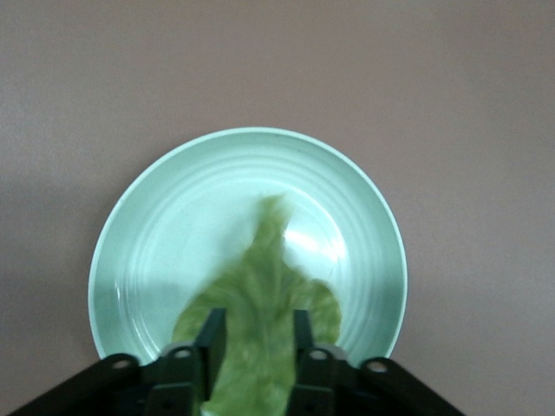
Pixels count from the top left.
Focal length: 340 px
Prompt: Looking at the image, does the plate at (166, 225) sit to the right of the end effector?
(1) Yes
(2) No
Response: 2

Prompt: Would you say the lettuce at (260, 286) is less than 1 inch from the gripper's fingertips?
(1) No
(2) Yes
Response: 1

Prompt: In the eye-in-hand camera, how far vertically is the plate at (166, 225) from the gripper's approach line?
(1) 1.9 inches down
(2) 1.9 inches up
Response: 2

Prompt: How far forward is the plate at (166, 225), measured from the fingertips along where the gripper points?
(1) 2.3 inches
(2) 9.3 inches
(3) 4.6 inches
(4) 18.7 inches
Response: 1

